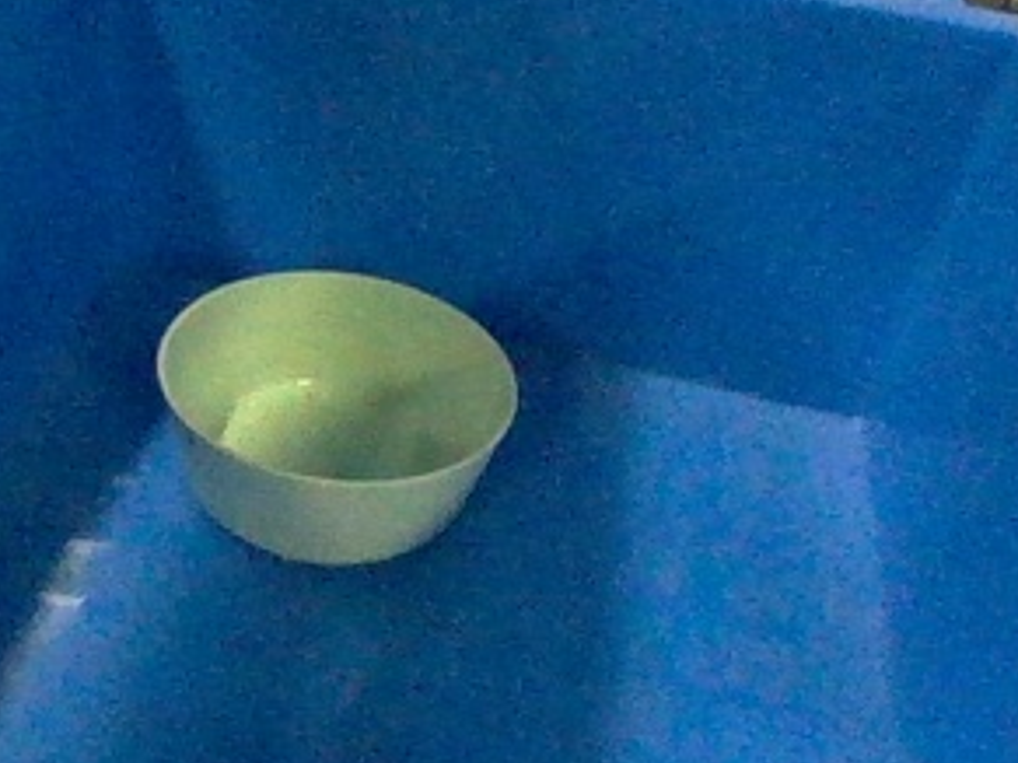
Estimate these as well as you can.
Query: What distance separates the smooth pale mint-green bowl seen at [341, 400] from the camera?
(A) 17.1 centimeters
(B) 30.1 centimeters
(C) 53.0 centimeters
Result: C
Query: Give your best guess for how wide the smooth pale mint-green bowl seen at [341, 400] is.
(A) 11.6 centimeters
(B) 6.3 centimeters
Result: A
